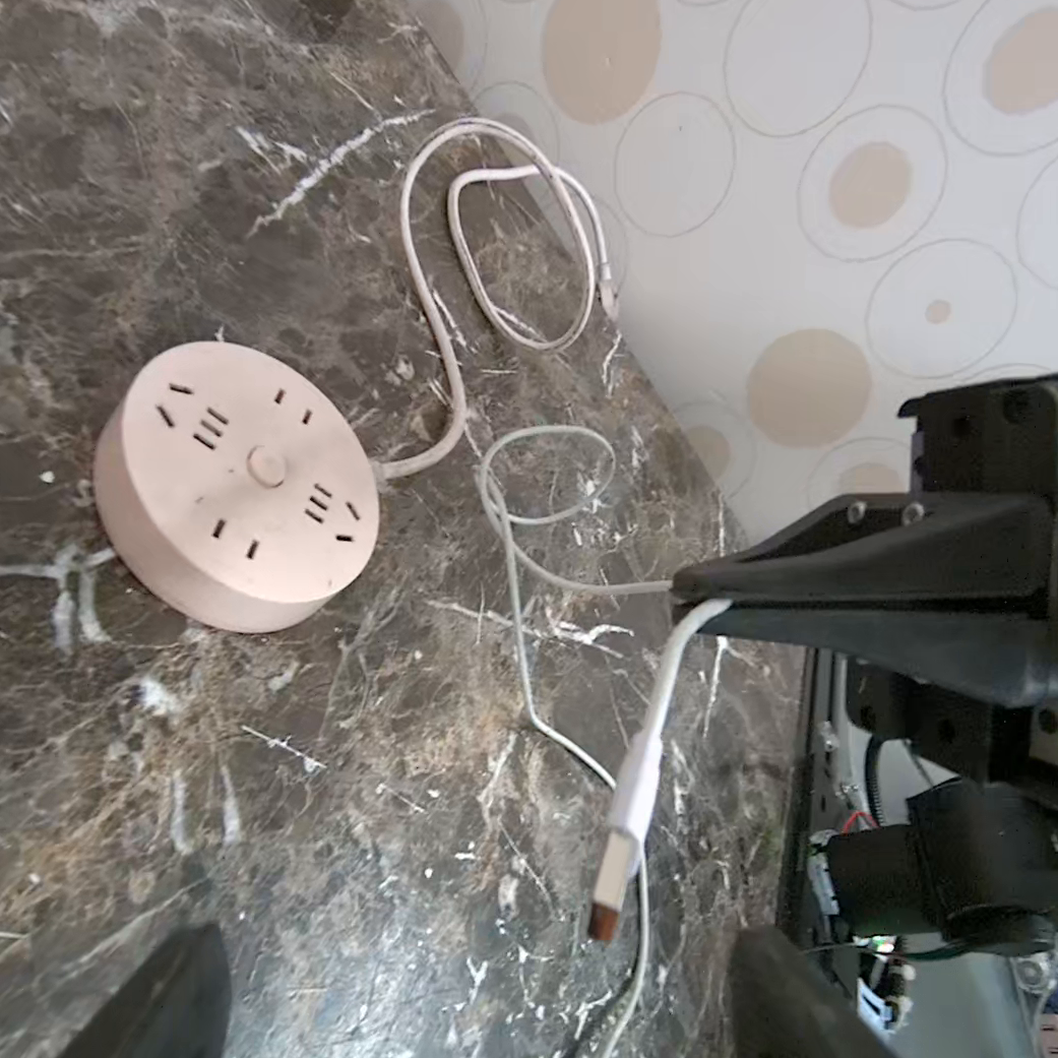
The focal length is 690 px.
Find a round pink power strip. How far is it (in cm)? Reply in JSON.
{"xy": [234, 475], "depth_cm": 24.0}
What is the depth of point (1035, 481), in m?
0.166
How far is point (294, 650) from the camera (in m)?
0.265
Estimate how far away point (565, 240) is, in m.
0.616
